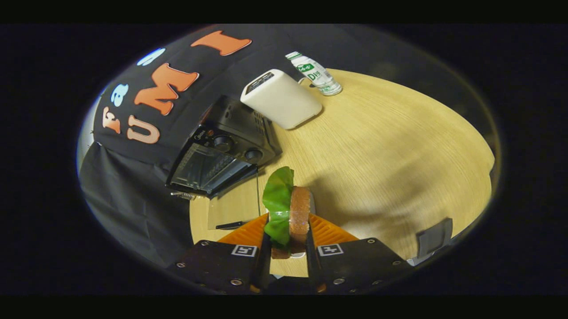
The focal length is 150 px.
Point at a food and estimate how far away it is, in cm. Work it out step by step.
Position in the image: (286, 214)
Endpoints: (268, 213), (310, 211)
Apparent size = √((310 - 268)² + (213 - 211)²) = 42 px
True size ≈ 3.3 cm
Depth = focal length · true size / apparent size = 150 · 3.3 / 42 = 11.8 cm
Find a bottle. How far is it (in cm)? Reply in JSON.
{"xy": [308, 67], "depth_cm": 25.2}
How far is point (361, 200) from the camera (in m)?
0.18
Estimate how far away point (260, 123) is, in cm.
35.1
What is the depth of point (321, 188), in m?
0.23
